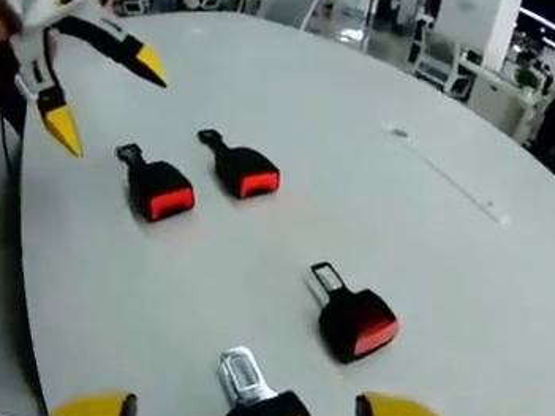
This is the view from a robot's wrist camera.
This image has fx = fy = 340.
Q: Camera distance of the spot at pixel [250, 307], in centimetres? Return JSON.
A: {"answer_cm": 25.0}
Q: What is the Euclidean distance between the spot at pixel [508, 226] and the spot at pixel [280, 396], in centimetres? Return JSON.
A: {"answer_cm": 46.5}
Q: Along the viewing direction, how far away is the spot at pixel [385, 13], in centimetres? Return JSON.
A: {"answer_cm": 490.3}
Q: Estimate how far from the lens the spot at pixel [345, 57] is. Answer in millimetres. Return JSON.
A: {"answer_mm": 1076}
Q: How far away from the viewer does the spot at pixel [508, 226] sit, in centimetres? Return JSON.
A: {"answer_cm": 44.4}
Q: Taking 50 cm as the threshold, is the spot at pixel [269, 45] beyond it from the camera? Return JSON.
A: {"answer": true}
